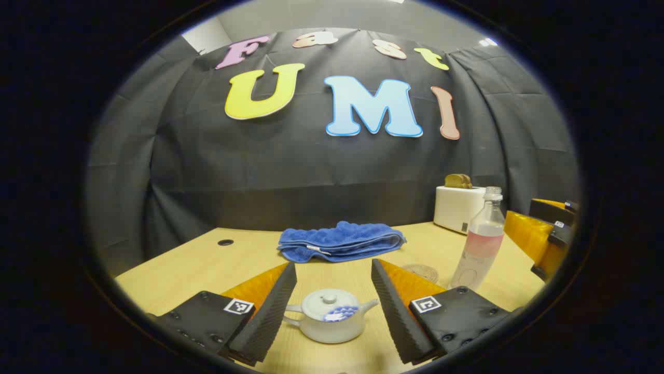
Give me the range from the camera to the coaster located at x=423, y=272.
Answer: Around 10.5 in.
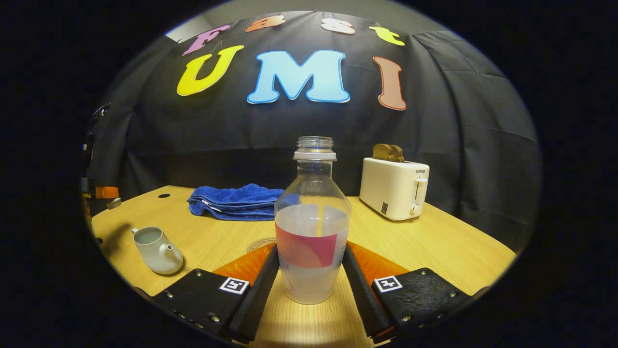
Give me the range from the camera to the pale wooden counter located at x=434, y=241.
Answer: Around 8.5 in.
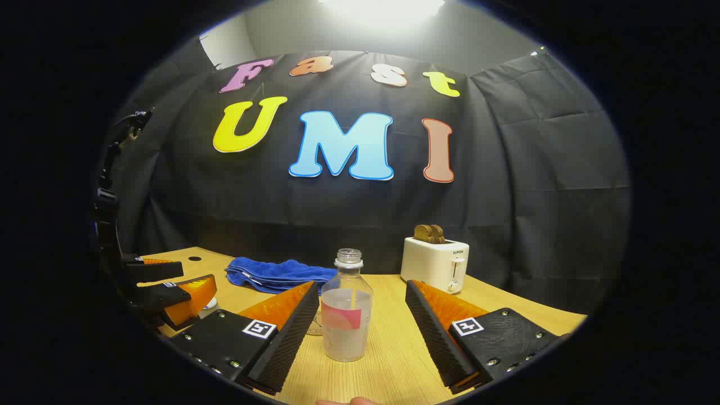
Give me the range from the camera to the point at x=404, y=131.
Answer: Around 24.6 in.
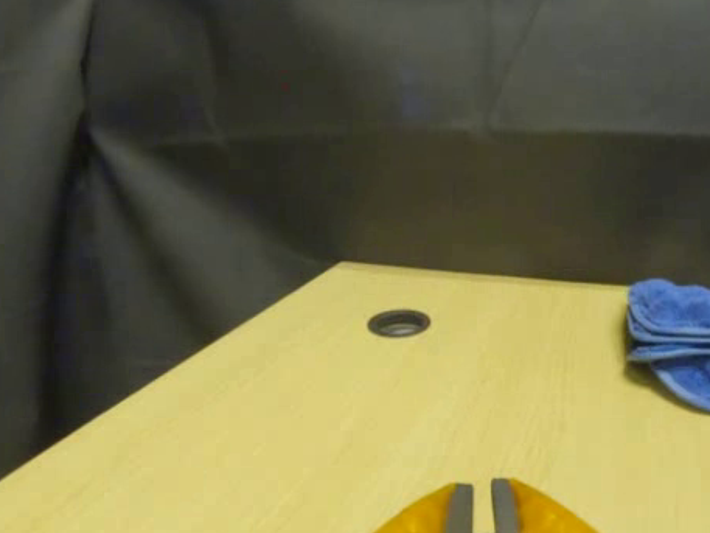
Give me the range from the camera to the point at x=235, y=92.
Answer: Around 23.5 in.
